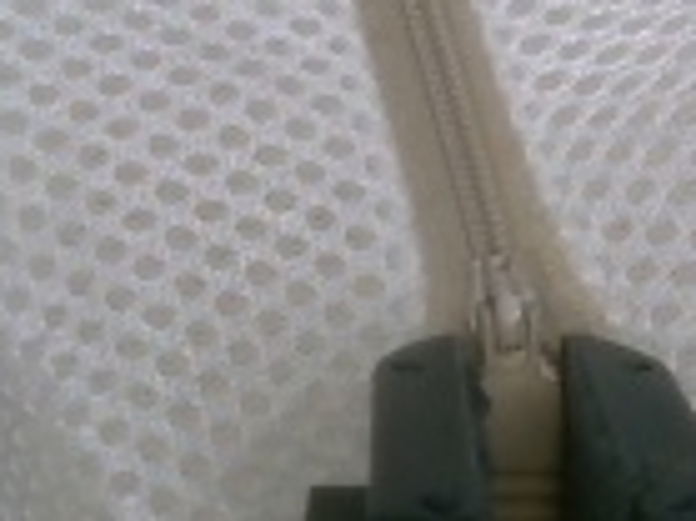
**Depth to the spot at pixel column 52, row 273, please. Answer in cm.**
about 10.0 centimetres

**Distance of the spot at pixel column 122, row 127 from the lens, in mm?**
about 105 millimetres

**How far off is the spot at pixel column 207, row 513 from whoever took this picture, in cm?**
about 9.5 centimetres

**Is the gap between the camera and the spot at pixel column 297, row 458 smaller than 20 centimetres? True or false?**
true

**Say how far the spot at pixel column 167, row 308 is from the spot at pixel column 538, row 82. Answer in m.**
about 0.061 metres

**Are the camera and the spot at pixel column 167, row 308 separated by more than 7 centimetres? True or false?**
true

